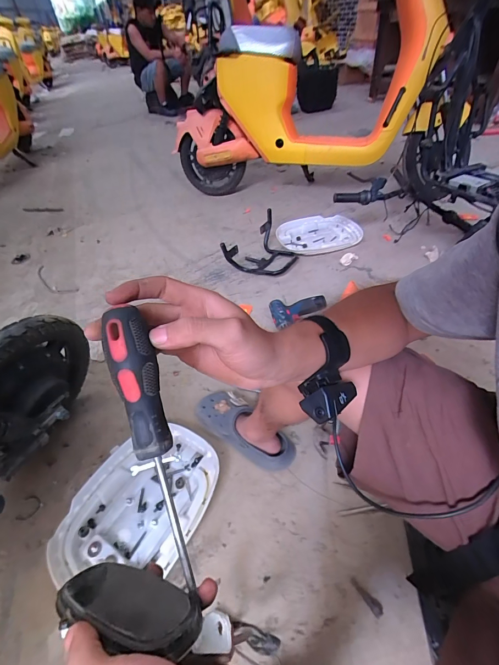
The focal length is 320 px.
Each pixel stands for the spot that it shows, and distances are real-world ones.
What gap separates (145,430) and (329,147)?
1.78 meters

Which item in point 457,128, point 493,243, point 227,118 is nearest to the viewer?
point 493,243

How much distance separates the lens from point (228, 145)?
5.579 feet

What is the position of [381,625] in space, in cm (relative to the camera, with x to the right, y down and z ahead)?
(22.3, 49.5, 54.0)

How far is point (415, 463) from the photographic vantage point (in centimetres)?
37.1

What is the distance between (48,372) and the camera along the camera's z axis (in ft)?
2.32

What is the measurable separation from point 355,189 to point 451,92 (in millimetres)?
783

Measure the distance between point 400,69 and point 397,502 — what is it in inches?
65.38

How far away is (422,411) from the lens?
1.200 ft

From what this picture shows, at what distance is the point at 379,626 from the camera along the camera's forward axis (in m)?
0.54

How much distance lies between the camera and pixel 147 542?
0.65 metres

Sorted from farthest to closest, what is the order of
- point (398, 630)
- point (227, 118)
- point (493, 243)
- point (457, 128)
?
1. point (227, 118)
2. point (457, 128)
3. point (398, 630)
4. point (493, 243)

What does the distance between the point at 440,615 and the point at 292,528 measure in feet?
0.86

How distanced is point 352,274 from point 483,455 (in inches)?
37.82

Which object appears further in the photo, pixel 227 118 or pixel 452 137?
pixel 227 118

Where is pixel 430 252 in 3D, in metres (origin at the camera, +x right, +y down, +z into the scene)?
(0.709, -0.313, 1.251)

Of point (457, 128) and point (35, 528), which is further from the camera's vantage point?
point (457, 128)

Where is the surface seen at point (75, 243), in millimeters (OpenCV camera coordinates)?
(-857, -438, 1569)

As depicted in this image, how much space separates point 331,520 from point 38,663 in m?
0.56

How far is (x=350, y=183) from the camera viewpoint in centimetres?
186.2

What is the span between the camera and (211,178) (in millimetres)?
1844

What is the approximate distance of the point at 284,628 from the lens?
542 mm

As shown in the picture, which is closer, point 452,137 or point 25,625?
point 25,625
